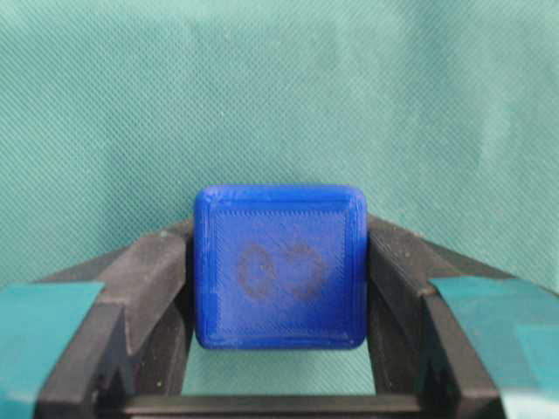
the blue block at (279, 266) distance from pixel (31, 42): 0.11 m.
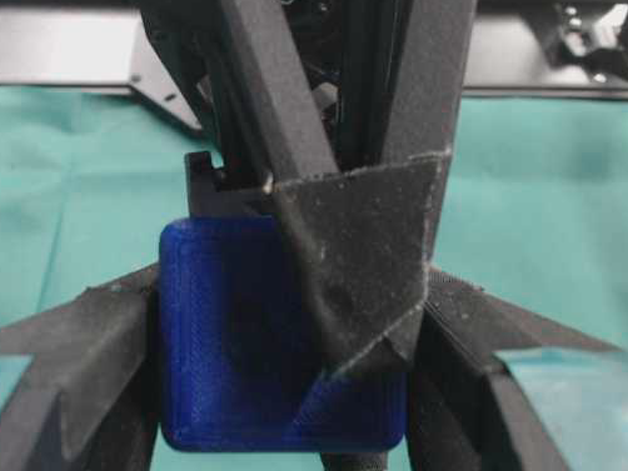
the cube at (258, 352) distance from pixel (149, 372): 0.03 m.
